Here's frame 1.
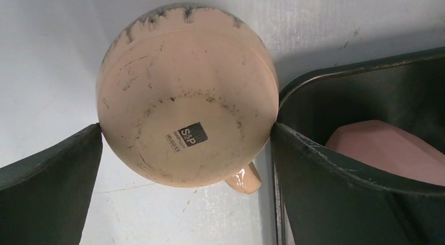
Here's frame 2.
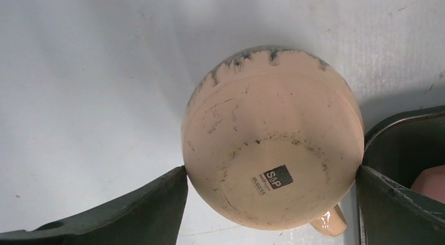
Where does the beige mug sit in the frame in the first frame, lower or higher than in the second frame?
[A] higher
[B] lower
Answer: [A] higher
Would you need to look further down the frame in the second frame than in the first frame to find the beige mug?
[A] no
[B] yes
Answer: [B] yes
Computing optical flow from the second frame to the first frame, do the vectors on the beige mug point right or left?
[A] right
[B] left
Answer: [B] left
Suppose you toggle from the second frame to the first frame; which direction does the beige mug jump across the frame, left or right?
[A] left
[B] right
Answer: [A] left
